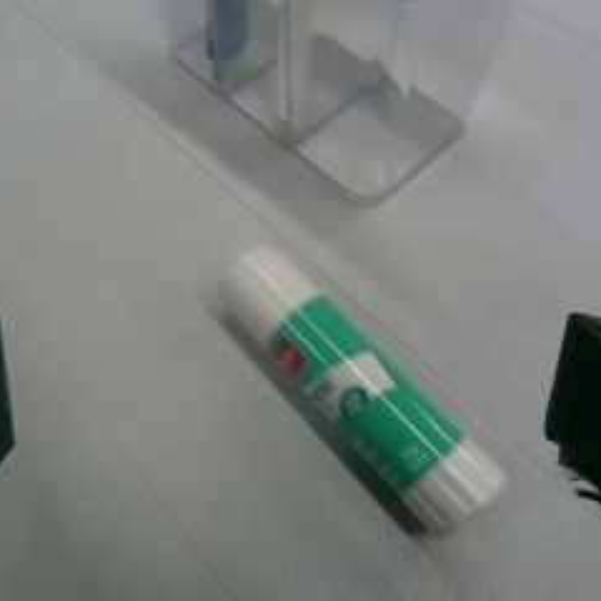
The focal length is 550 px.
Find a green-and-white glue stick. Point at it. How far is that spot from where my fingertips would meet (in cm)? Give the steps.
Where the fingertips would meet: at (270, 331), depth ≈ 11.2 cm
Green-and-white glue stick: at (446, 482), depth ≈ 13.8 cm
Forward = object depth - fingertip depth = 13.8 - 11.2 = 2.6 cm
Right of the fingertips ≈ 4.7 cm
Down from the fingertips ≈ 4.0 cm
Distance = √(forward² + right² + down²) = √(2.6² + 4.7² + 4.0²) = 6.7 cm
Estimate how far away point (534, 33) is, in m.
0.23
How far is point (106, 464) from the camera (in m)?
0.17
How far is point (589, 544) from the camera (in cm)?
14.9
